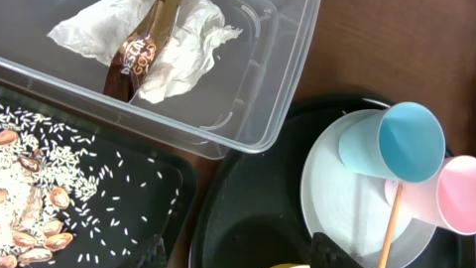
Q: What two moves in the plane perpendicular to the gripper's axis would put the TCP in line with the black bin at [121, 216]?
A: 11.5 cm left / 13.5 cm down
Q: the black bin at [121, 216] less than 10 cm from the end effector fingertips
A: no
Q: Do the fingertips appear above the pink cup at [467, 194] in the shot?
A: no
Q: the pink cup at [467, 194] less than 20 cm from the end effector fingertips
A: no
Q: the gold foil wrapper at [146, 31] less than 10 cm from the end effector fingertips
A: no
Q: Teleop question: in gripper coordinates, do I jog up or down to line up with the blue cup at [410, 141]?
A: down
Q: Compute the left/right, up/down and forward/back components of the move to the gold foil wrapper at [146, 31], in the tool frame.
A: 8.3 cm left / 3.1 cm up / 22.4 cm forward
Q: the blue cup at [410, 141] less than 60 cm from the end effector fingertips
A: yes
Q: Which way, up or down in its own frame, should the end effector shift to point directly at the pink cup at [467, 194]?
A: down
